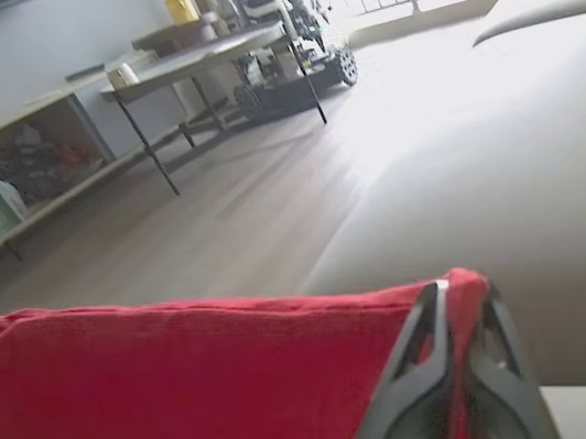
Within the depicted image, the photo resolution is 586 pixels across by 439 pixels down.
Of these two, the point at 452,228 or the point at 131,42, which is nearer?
the point at 452,228

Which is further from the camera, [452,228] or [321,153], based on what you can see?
[321,153]

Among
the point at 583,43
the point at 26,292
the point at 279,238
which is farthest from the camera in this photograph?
the point at 26,292

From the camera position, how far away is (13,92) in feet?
9.52

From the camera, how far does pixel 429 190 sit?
73.6 centimetres

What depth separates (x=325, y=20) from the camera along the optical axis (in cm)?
325.2

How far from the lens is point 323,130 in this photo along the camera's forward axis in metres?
2.58

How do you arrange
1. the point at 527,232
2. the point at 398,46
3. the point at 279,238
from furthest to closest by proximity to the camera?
the point at 398,46, the point at 279,238, the point at 527,232

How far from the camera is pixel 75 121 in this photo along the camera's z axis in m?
2.71

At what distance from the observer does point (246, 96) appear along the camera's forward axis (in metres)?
3.20

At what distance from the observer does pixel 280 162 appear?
2425mm

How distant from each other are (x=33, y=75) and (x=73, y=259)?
108.8 cm

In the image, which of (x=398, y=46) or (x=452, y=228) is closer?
(x=452, y=228)

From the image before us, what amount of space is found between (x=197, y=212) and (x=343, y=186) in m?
0.62

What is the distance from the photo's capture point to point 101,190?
3089 mm

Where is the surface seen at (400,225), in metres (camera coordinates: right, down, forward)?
(0.135, 0.006, 0.692)

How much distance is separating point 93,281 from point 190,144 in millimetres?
1338

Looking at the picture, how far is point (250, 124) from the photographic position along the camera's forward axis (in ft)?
10.37

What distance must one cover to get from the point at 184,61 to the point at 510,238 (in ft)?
7.23

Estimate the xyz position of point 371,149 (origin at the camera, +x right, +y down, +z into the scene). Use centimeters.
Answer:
(30.3, -27.5, 213.6)

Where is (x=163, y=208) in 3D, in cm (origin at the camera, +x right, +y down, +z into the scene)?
(-50.5, -4.0, 247.2)

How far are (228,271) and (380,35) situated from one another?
279.0 centimetres

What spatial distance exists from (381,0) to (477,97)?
3.29 meters
